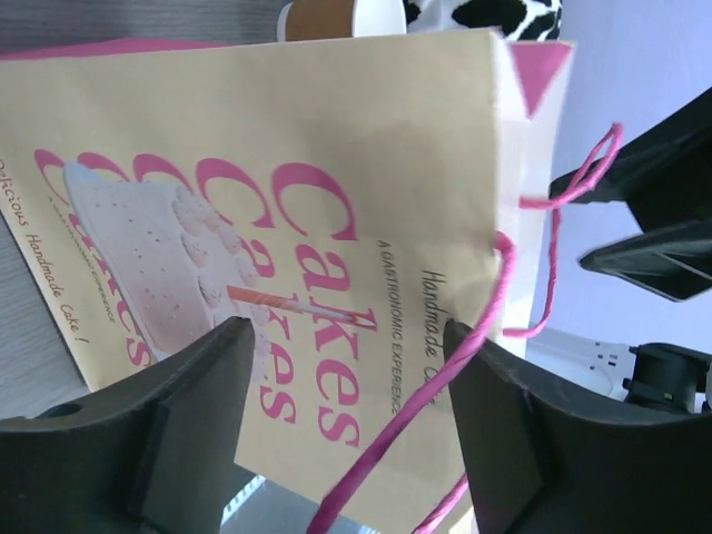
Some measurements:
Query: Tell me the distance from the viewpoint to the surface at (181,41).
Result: 30.8 cm.
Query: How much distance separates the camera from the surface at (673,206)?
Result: 26.8 cm.
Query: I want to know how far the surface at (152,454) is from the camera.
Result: 7.2 cm.
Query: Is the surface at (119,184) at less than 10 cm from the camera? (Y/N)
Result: N.
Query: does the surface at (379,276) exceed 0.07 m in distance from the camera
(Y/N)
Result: Y.
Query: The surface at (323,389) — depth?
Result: 18.3 cm.
